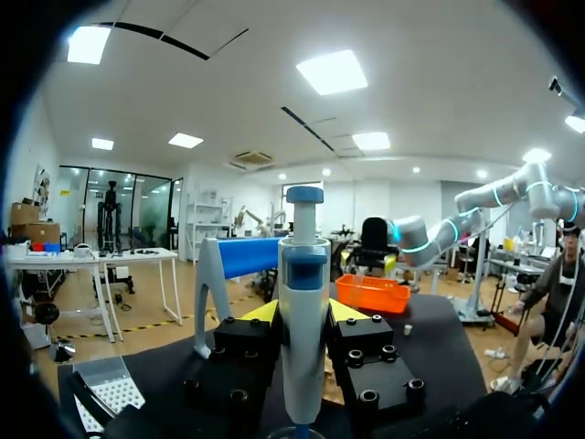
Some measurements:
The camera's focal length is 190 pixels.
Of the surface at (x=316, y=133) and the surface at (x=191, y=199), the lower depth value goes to the surface at (x=316, y=133).
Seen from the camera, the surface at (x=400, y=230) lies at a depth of 57 cm.
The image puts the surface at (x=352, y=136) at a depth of 299 cm.
